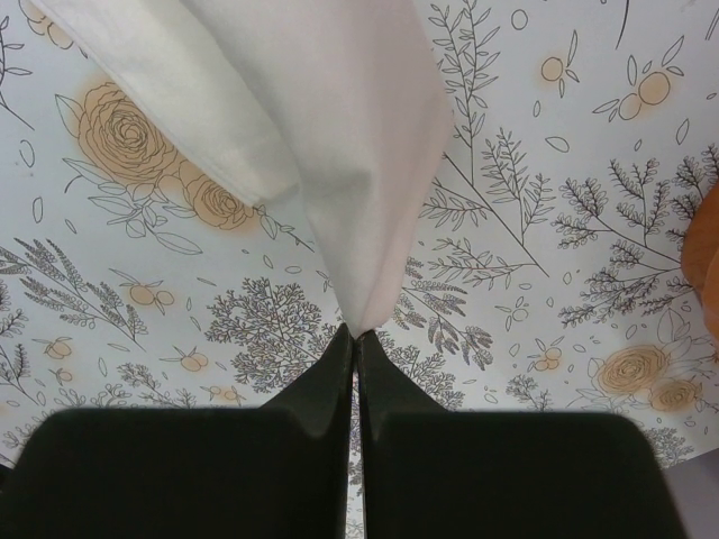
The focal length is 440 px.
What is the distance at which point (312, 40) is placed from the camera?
131 millimetres

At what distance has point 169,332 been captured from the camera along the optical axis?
0.736 ft

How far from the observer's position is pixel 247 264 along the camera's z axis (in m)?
0.204

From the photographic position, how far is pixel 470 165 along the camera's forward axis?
183mm

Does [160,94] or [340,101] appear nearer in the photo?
[340,101]

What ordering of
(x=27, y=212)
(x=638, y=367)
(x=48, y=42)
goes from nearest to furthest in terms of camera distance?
(x=48, y=42) → (x=27, y=212) → (x=638, y=367)

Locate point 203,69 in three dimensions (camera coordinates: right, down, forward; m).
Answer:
(-0.056, -0.073, 0.156)

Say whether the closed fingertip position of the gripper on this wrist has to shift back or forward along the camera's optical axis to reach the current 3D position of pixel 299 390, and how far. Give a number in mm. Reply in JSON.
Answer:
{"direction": "back", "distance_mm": 61}

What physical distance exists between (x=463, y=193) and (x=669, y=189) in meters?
0.091

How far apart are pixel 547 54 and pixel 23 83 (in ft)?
0.630

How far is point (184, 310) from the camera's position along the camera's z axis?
0.711 ft

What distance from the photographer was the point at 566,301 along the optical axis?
0.222 m

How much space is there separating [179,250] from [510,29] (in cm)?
16.1

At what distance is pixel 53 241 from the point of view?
19.4 cm

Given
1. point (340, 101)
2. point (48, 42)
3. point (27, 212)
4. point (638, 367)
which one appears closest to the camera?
point (340, 101)

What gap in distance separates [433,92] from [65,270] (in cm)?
18.0

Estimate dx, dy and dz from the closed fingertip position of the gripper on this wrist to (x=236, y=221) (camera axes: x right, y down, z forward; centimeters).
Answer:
(-5.2, -4.2, 4.3)

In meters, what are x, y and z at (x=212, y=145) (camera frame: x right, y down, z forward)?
(-0.057, -0.050, 0.171)

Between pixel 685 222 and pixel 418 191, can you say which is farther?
pixel 685 222

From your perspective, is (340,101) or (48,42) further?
(48,42)

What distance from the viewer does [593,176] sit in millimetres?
187

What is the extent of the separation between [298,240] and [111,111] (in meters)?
0.088

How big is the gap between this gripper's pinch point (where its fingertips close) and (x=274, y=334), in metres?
0.089

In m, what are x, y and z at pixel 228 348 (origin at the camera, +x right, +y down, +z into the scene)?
(-0.069, 0.039, 0.231)

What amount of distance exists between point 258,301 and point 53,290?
0.097m

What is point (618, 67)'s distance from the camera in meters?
0.164

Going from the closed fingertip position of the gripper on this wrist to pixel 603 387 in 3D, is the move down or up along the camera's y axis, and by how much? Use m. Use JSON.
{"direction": "down", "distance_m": 0.048}
